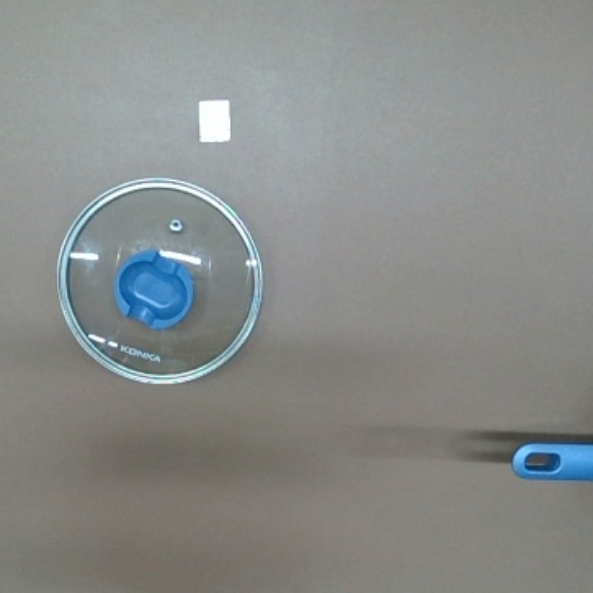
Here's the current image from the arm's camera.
Does dragging the blue knob rightward take it away from the middle of the image? -> no
A crop window starts centred on the image; to move it farther from the blue knob, should it slide left or right? -> right
